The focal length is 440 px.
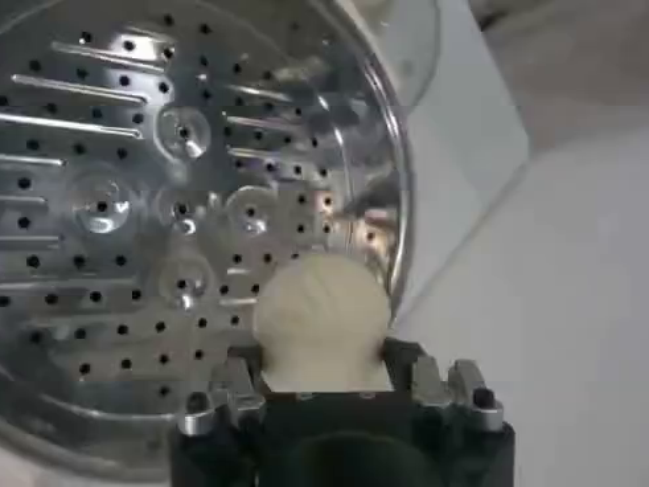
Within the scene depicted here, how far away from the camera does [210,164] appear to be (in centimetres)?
30.4

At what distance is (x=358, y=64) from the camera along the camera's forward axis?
298 mm

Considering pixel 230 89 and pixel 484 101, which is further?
pixel 484 101

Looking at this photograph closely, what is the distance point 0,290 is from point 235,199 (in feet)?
0.505

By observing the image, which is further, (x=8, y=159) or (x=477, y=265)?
(x=477, y=265)

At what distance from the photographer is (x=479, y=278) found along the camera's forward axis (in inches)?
22.58

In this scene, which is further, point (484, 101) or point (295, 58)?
point (484, 101)

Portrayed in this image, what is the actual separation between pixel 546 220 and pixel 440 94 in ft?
0.738

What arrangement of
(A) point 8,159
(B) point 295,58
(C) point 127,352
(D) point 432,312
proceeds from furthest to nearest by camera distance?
(D) point 432,312 → (B) point 295,58 → (C) point 127,352 → (A) point 8,159

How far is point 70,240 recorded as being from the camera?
0.259 metres

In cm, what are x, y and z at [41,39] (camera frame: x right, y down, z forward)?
(-16.4, -11.8, 24.6)

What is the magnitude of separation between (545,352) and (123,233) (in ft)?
1.292

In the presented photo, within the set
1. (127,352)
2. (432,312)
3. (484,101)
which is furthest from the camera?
(484,101)

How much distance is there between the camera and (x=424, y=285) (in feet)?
2.010

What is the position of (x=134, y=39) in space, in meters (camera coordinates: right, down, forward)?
(-0.122, -0.130, 0.276)

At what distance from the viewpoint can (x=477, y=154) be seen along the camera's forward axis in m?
0.672

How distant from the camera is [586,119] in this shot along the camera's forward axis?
2.416 ft

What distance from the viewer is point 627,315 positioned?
414mm

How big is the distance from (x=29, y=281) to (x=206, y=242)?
10.9 centimetres

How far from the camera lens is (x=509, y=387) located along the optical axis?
16.60 inches

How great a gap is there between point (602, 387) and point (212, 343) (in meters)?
0.324

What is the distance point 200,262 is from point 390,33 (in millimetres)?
432

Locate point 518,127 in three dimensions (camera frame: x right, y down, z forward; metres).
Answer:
(0.312, -0.186, 0.718)
